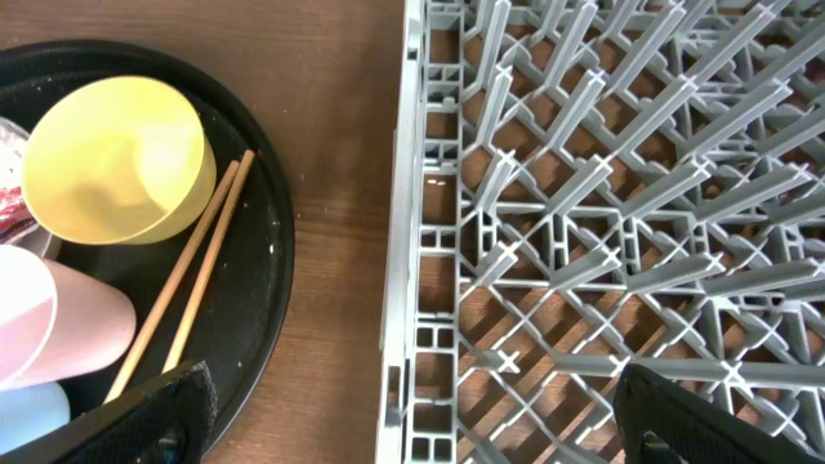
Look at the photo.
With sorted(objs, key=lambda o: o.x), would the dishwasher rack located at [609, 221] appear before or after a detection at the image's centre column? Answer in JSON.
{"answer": "after"}
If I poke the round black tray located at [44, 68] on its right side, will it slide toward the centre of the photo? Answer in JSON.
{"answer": "no"}
